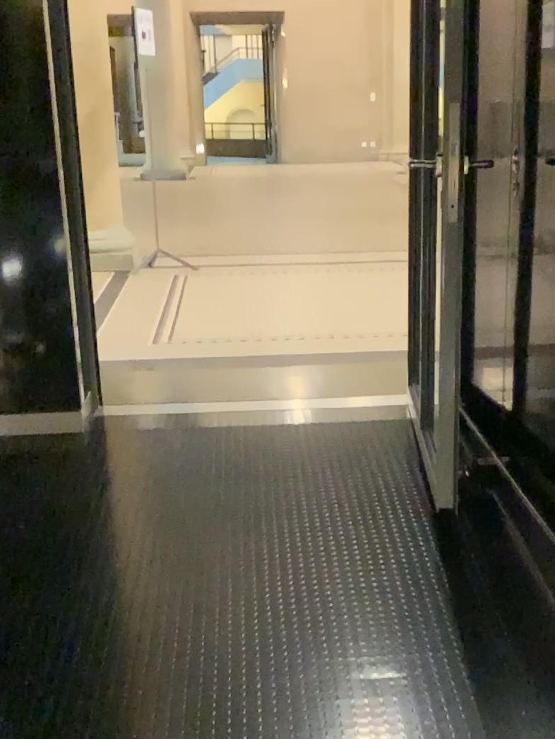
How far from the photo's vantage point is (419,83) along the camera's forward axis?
3741 millimetres

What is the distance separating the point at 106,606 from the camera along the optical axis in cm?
307

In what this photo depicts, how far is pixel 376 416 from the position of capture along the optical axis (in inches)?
179

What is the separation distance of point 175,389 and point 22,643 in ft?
6.77

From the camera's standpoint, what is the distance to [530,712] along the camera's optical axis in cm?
253

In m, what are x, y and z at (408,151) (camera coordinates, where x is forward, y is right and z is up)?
(3.85, 0.45, 0.74)

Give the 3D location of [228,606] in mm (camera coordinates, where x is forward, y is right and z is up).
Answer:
(3029, -134, -646)

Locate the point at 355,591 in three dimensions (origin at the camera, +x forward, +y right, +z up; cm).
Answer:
(309, 22, -62)

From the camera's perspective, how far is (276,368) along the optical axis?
16.3 feet

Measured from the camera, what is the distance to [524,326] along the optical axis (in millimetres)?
3831

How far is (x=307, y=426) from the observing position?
447cm

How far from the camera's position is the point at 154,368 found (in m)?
5.00

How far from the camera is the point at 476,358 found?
4063mm
